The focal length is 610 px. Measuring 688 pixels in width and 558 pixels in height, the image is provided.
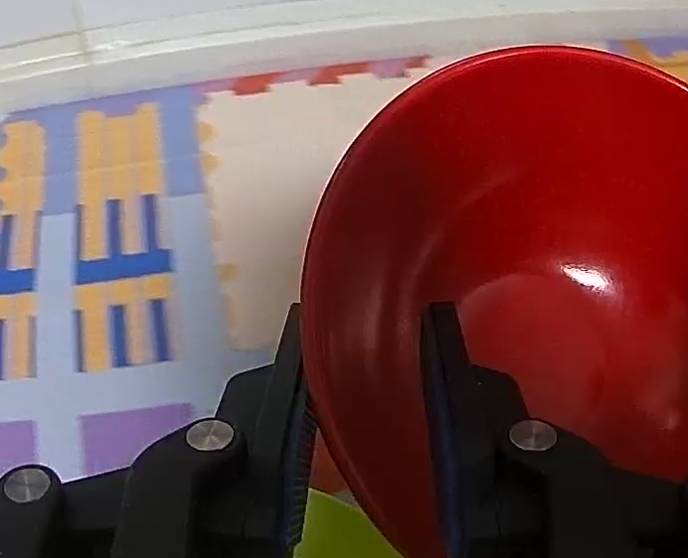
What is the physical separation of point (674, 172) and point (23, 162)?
391mm

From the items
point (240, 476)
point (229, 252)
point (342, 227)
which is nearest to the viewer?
point (240, 476)

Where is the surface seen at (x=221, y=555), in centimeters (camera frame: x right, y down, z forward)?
(-1.6, 3.7, 7.4)

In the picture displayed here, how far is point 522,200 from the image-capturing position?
14.6 cm

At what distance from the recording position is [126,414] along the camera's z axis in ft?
0.974

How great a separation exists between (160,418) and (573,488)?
0.261 metres

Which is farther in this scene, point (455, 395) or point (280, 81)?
point (280, 81)

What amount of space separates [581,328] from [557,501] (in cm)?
9.4

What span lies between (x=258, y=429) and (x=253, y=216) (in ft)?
0.948

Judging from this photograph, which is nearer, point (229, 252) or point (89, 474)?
point (89, 474)

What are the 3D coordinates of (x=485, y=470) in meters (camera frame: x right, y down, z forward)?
(0.019, 0.027, 0.079)

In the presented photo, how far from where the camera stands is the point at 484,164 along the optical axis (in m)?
0.139

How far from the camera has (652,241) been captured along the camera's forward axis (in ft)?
0.478

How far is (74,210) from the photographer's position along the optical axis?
1.187 ft

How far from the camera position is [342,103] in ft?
1.361

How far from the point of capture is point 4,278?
1.091 ft

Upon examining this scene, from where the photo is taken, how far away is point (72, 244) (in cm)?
34.9
